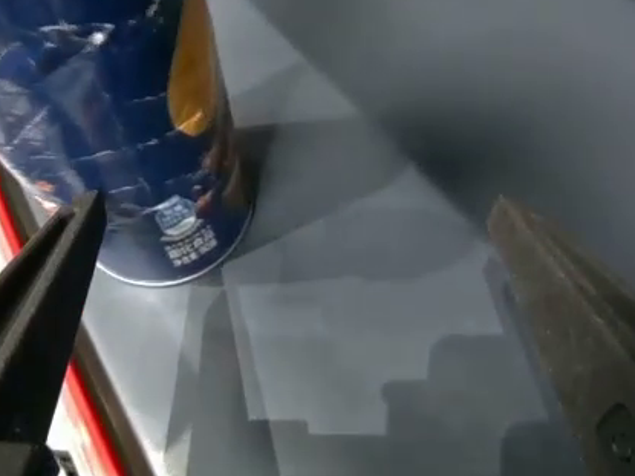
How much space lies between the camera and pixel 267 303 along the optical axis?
0.18m

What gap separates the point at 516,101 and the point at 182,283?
169 mm

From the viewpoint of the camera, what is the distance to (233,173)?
16.4 centimetres

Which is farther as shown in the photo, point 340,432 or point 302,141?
point 302,141

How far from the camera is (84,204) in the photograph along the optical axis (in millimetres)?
111

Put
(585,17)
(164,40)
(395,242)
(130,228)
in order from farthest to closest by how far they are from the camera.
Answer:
(585,17) → (395,242) → (130,228) → (164,40)

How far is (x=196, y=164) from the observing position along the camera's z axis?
137 mm

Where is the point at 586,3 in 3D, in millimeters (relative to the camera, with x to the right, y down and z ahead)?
(136, -119, 265)

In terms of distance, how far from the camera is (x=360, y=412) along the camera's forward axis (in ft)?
0.55

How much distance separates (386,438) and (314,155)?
115 millimetres

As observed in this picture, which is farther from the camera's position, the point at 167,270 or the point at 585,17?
the point at 585,17

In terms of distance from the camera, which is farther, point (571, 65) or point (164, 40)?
point (571, 65)

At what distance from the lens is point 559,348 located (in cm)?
10.0

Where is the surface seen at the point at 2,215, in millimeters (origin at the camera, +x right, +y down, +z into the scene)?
(-123, -9, 182)

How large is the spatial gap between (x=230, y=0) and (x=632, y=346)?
248mm

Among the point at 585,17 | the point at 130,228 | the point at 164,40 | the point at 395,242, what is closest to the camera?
the point at 164,40

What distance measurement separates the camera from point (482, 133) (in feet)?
0.74

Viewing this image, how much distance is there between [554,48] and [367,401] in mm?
194

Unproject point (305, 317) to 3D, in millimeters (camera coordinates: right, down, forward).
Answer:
(-5, 28, 181)

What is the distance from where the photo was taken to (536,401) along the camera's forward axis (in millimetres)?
172

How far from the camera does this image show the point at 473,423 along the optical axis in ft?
0.55

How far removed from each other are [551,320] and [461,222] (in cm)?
10.3

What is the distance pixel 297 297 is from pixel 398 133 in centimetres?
8.9
